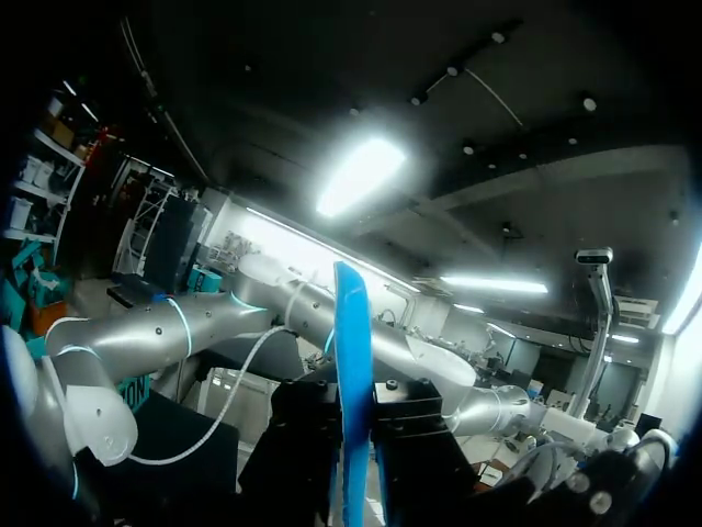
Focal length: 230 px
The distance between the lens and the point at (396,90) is 1.50 metres.
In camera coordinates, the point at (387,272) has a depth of 5.66 metres.
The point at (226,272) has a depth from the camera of 4.80 metres.
